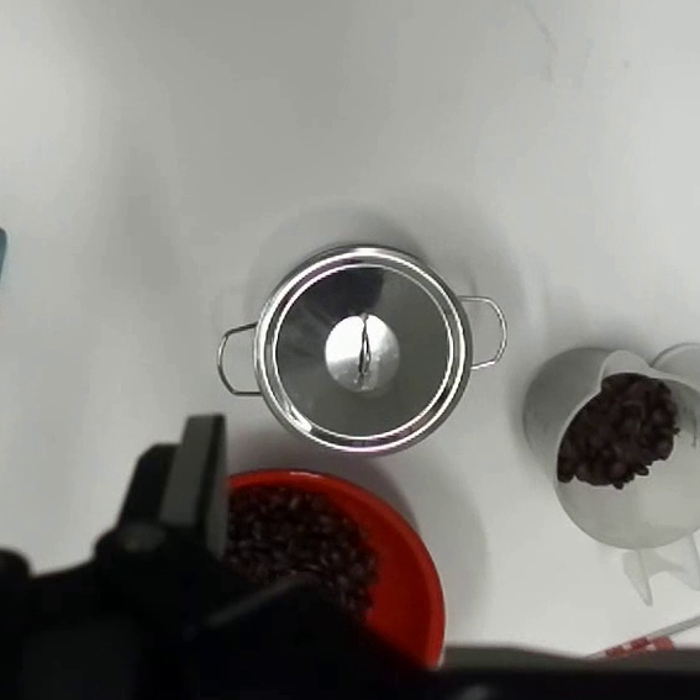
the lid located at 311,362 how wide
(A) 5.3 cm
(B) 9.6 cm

(B) 9.6 cm

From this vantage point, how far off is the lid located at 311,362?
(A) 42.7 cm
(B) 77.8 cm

(A) 42.7 cm

